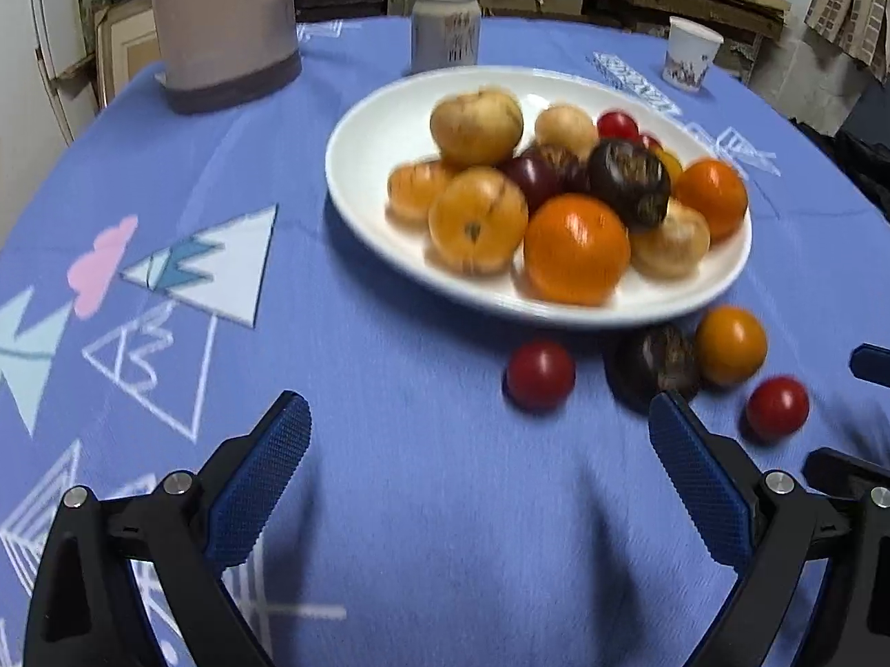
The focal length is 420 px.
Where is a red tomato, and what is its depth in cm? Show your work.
Pixel: (539, 376)
Edge pixels: (527, 412), (553, 342)
Size in the image = sqrt((553 - 527)**2 + (412 - 342)**2) = 75 px
Actual size ~ 2.9 cm
Depth = focal length * actual size / size in the image = 420 * 2.9 / 75 = 16.2 cm
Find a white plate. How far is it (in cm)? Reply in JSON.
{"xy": [369, 192], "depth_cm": 22.8}
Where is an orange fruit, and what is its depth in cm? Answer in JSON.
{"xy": [731, 345], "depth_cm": 15.9}
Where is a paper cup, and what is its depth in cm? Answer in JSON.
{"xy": [689, 52], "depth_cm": 42.0}
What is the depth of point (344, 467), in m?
0.141
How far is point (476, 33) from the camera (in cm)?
34.9
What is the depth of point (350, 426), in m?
0.153
